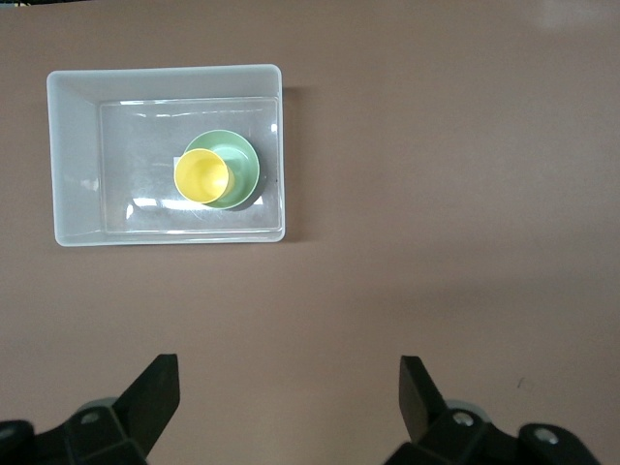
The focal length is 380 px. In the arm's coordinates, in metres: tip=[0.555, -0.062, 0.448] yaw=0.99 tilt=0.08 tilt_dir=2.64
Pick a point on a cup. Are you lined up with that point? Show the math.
Cup: at (203, 176)
Where the gripper would land: (309, 273)
Offset right in the image ≈ -0.146 m
Offset up in the image ≈ 0.148 m
Image right, in the arm's axes = (cos(yaw), sin(yaw)) = (cos(0.99), sin(0.99)) = (0.549, 0.836)
Image up, in the arm's axes = (-sin(yaw), cos(yaw)) = (-0.836, 0.549)
Move = offset right × image right + offset up × image up = -0.146 × (0.549, 0.836) + 0.148 × (-0.836, 0.549) = (-0.204, -0.041) m
Target = tip + move = (0.555, -0.062) + (-0.204, -0.041) = (0.351, -0.103) m
Distance to move = √((-0.204)² + (-0.041)²) = 0.208 m
Lined up (within 0.02 m)? 0.208 ≥ 0.02, so no
